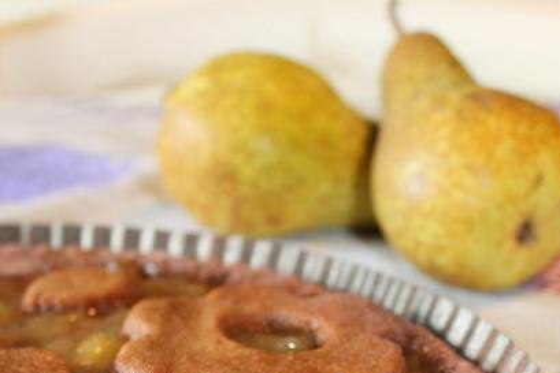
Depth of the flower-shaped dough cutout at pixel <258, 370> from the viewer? Maybe 0.541 m.
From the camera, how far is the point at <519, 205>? It's about 0.648 m away.
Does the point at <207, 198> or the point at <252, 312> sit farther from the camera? It would be the point at <207, 198>.
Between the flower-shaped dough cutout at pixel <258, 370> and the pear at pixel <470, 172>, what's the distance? The distance is about 0.141 m.
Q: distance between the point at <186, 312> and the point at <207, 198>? About 0.141 m, straight-line.
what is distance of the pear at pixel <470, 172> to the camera It's 0.640 m away.
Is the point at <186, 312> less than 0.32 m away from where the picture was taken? No.
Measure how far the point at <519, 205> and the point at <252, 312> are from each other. It's about 0.121 m.
